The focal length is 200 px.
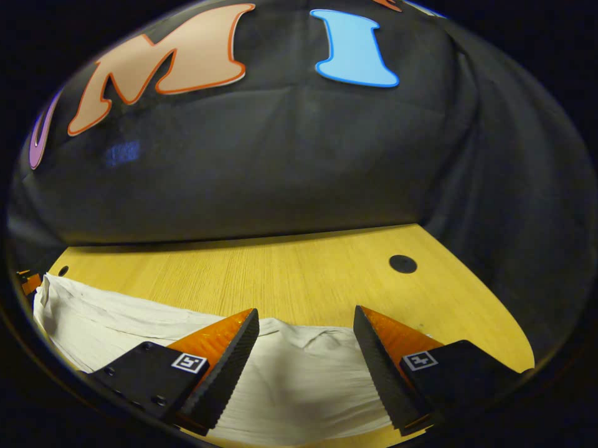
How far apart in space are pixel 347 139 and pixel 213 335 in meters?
0.352

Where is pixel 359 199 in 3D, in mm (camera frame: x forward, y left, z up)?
(377, -119, 55)

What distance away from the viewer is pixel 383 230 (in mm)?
427

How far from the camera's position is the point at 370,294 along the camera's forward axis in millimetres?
264

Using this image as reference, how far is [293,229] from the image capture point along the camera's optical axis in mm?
399

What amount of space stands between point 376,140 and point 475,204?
1.378 feet

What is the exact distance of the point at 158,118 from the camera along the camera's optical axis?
0.719 feet

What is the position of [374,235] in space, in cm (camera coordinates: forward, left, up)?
(41.1, -16.5, -2.8)

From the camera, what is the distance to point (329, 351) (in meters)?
0.173

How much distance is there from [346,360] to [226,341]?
0.147m

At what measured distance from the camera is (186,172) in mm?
281

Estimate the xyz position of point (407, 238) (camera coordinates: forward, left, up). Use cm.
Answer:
(39.6, -24.0, -3.6)

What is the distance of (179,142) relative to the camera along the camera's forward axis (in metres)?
0.251

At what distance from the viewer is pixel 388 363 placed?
0.209 ft

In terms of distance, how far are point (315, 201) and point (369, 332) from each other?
290mm

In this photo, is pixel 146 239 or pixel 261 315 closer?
pixel 261 315

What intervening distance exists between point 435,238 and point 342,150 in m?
0.403

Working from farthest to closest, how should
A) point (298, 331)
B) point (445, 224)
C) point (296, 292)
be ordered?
1. point (445, 224)
2. point (296, 292)
3. point (298, 331)

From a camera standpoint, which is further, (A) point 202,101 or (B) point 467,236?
(B) point 467,236

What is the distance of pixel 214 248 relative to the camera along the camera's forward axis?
37.4cm

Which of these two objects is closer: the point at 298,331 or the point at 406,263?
the point at 298,331

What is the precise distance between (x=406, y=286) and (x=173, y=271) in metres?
0.396

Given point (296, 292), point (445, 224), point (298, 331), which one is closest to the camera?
point (298, 331)
